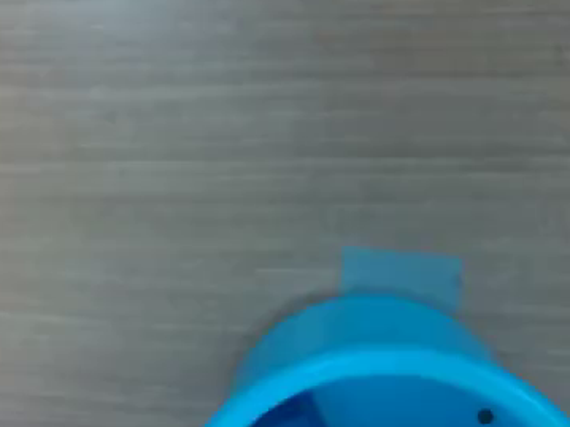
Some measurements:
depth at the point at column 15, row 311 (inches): 11.0
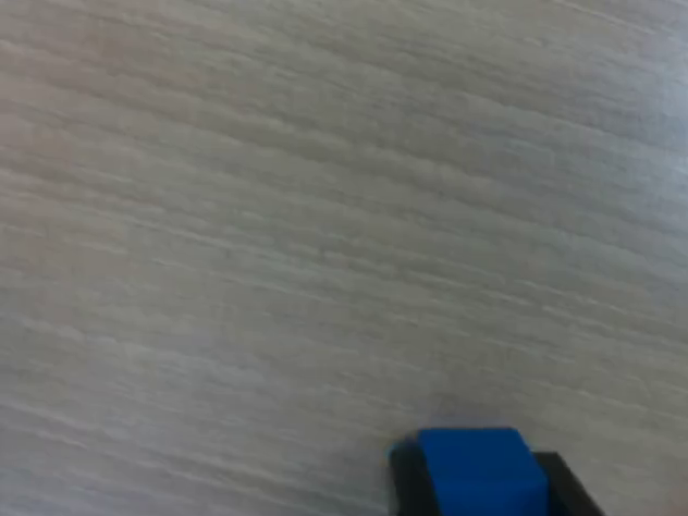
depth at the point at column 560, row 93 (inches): 6.0
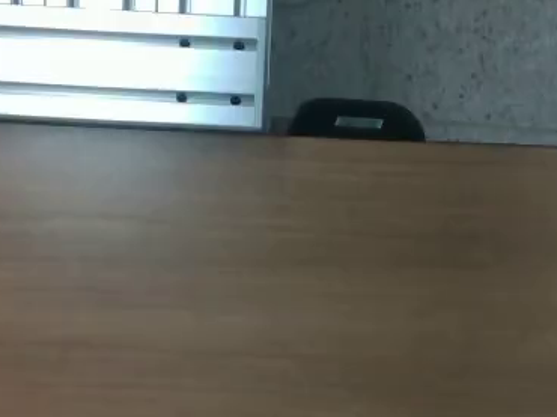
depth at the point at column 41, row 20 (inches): 19.4
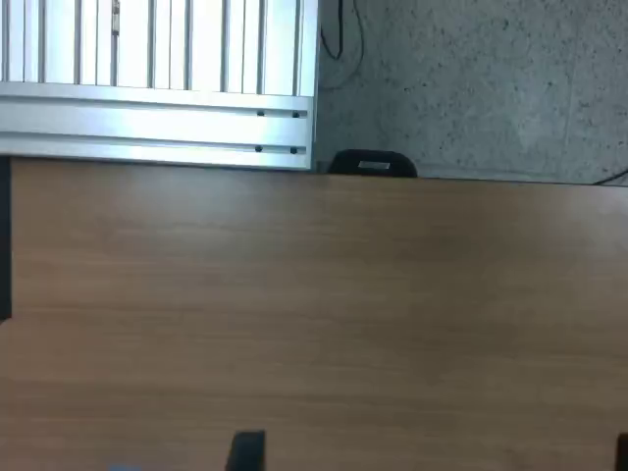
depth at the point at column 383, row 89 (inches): 51.0
